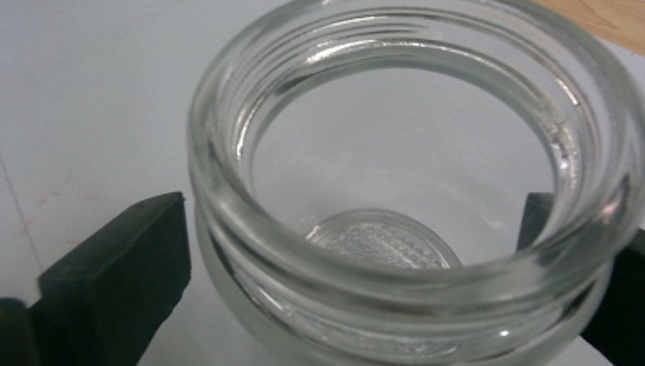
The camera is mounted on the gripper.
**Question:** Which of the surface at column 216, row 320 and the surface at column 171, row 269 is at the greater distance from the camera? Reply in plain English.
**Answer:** Comparing the surface at column 171, row 269 and the surface at column 216, row 320, the more distant object is the surface at column 216, row 320.

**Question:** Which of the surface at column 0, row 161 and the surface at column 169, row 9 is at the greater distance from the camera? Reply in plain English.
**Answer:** Ranking the surface at column 0, row 161 and the surface at column 169, row 9 by depth, the farther comes out as the surface at column 169, row 9.

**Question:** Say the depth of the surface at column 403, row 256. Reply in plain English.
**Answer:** From the lens, the surface at column 403, row 256 is about 13.9 cm away.

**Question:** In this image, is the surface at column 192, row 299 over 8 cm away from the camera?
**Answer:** Yes

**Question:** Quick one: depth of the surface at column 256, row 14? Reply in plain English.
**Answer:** The depth of the surface at column 256, row 14 is 24.6 cm.

